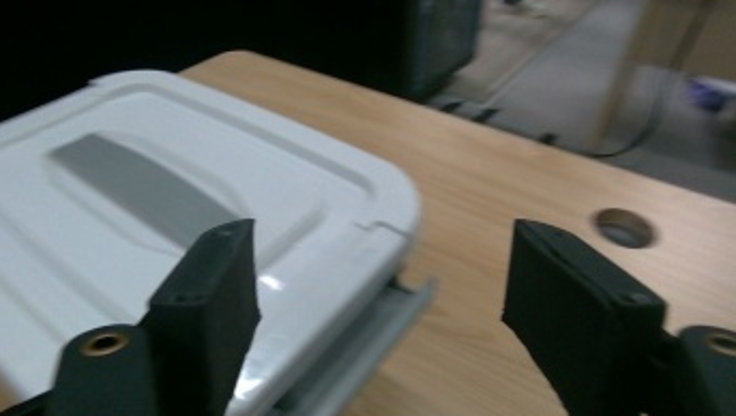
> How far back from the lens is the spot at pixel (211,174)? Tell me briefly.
It's about 23.8 centimetres away.
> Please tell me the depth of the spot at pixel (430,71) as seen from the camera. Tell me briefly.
About 176.7 centimetres.
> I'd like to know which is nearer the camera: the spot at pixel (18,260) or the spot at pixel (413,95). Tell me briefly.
Pretty sure it's the spot at pixel (18,260).
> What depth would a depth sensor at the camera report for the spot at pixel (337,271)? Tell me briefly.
It's about 18.8 centimetres away.
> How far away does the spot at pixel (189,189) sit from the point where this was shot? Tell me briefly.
The depth is 22.8 centimetres.
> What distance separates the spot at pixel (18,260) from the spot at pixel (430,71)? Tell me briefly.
~171.0 centimetres
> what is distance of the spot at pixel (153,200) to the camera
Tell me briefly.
It's roughly 22.0 centimetres from the lens.
